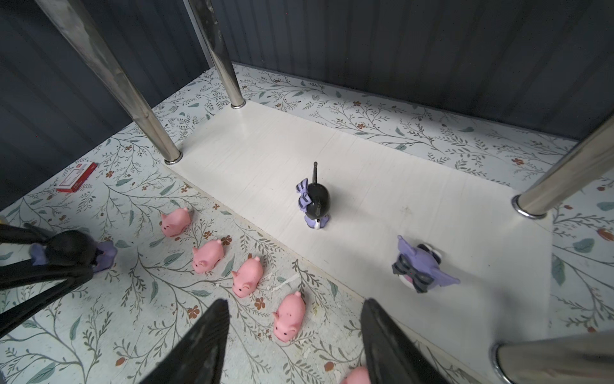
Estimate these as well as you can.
Is there a pig in view? Write 1 for yes and 0 for no.
=> 1
Give the depth of the spot at pixel (261, 212) relative to the camera. [millimetres]
=> 279
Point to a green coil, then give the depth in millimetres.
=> Green coil not found
What distance is the spot at pixel (253, 343) from the camera at in millimetres?
=> 253
